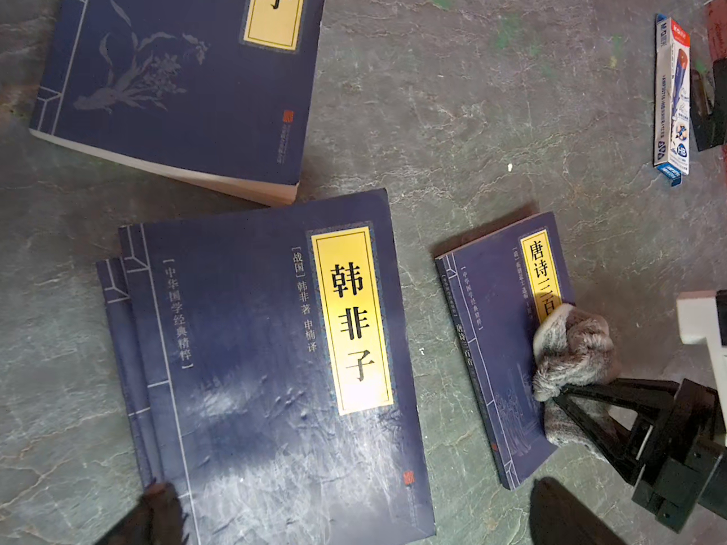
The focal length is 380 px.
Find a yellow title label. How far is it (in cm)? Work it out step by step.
Position in the image: (351, 313)
Edges: (339, 230), (366, 409)
Apparent size = √((366 - 339)² + (409 - 230)²) = 181 px
Real size ≈ 8.9 cm
Distance = focal length · real size / apparent size = 380 · 8.9 / 181 = 18.7 cm
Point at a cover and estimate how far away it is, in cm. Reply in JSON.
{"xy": [268, 292], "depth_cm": 18.9}
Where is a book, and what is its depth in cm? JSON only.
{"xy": [178, 76], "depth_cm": 20.8}
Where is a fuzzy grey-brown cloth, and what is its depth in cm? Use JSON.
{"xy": [572, 341], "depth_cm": 31.4}
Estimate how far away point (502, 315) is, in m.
0.311
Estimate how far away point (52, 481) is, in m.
0.180
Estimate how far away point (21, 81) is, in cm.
18.9
